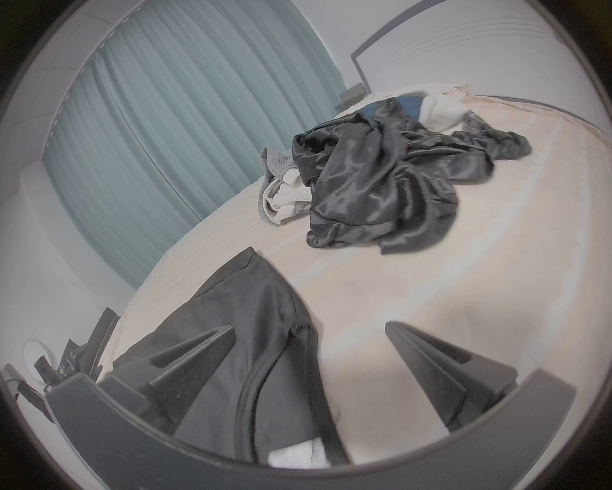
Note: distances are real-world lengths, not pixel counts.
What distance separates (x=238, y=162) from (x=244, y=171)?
84 mm

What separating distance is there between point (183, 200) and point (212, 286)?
1.493m

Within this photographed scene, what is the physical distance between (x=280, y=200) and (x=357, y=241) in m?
0.154

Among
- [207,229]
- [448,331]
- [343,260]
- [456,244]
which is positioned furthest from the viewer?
[207,229]

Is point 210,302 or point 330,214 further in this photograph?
point 210,302

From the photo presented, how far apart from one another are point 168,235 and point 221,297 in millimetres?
1754

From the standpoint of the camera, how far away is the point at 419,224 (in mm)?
109

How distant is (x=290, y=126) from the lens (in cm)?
115.0

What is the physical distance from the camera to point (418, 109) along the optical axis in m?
0.193

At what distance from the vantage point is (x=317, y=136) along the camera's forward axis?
7.06 inches

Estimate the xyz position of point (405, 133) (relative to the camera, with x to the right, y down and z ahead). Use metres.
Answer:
(0.132, -0.147, 0.172)

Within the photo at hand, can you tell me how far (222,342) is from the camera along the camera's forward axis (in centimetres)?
7.5

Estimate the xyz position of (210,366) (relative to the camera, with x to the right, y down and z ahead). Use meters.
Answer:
(-0.047, 0.059, 0.062)

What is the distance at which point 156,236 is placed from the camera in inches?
52.40

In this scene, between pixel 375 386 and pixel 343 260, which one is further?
pixel 343 260

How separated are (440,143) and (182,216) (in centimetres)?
176.2

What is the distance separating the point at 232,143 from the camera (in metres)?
1.119

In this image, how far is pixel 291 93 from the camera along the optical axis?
1.009 meters

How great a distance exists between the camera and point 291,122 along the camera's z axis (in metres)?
1.137

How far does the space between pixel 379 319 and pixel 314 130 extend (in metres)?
0.218

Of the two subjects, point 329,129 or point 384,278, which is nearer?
point 384,278

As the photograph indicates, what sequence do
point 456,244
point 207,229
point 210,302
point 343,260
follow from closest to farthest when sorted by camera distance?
point 456,244 → point 343,260 → point 210,302 → point 207,229

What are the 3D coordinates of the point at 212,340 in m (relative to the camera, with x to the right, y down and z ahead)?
(-0.047, 0.048, 0.069)
